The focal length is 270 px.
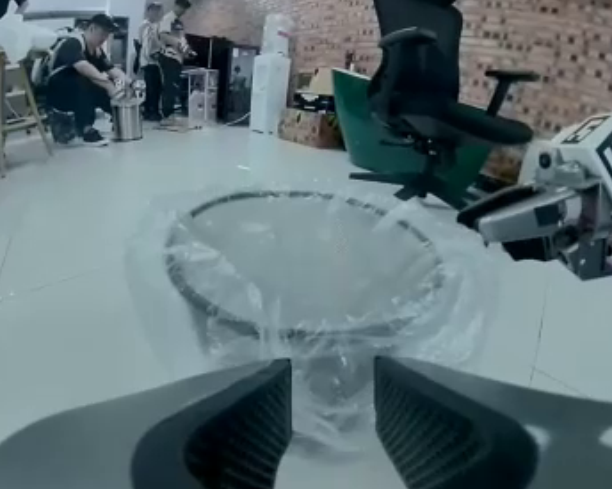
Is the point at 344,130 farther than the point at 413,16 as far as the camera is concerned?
Yes

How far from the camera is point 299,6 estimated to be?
7.850 ft

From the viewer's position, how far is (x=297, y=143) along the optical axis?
7.805ft

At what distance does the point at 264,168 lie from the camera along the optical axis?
4.882ft

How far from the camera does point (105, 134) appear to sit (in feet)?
7.099

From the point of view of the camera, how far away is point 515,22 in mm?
1128

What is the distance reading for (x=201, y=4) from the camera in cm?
379.7

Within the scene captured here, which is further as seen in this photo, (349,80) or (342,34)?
(342,34)

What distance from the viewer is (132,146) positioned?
5.879 ft

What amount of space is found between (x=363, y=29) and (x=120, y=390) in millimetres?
2793

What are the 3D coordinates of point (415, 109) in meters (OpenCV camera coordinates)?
(0.321, -0.410, 0.710)

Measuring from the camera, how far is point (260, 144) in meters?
2.125

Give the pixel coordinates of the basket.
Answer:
(305, 265)

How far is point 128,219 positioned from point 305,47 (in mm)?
2716

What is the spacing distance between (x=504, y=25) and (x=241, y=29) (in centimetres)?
341.5

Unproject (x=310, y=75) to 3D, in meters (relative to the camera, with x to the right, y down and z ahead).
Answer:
(0.009, -1.500, 2.150)

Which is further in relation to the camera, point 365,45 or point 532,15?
point 365,45

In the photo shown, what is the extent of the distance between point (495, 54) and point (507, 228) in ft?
6.555
